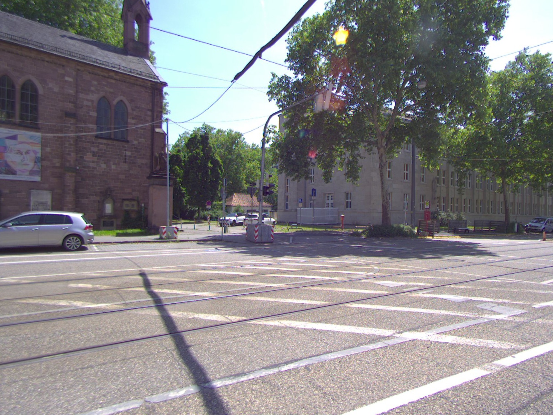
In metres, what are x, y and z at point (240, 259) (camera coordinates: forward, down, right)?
(10.88, 1.58, -1.13)

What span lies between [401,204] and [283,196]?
54.8ft

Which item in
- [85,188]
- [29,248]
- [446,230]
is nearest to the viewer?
[29,248]

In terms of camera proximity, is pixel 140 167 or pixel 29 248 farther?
pixel 140 167

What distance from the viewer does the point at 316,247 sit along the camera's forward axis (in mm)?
15195

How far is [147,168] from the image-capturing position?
22863 millimetres

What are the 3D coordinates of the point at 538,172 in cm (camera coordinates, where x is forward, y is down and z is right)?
(3760, -381, 3006)

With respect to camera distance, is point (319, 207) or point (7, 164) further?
point (319, 207)

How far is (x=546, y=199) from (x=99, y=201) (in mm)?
77508

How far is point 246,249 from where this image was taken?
47.4 ft

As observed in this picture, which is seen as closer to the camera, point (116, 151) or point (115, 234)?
point (115, 234)

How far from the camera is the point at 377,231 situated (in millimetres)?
23595

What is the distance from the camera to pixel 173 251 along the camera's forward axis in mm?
13192

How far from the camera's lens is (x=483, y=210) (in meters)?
50.7

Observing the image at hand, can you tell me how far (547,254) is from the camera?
1251cm

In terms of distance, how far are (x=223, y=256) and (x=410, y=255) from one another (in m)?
6.68

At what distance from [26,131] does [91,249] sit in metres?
9.35

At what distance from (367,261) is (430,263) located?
186 centimetres

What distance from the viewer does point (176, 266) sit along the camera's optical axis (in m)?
9.30

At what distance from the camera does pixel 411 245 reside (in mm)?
16132

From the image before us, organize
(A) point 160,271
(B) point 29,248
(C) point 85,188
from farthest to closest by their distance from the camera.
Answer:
(C) point 85,188 → (B) point 29,248 → (A) point 160,271

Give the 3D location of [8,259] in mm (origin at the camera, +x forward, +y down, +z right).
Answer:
(10877, 1536, -8219)

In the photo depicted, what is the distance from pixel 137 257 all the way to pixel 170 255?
3.66 ft
